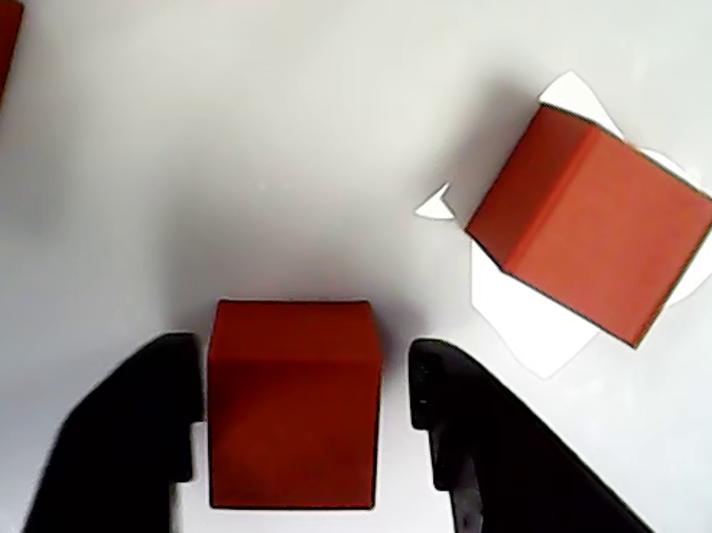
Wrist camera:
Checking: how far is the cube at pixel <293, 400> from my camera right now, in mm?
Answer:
Looks like 92 mm.
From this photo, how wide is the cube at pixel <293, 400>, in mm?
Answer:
Roughly 20 mm.
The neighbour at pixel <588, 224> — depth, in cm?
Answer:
Approximately 8.9 cm.
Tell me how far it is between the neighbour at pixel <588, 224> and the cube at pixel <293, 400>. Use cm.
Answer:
The distance is about 4.1 cm.
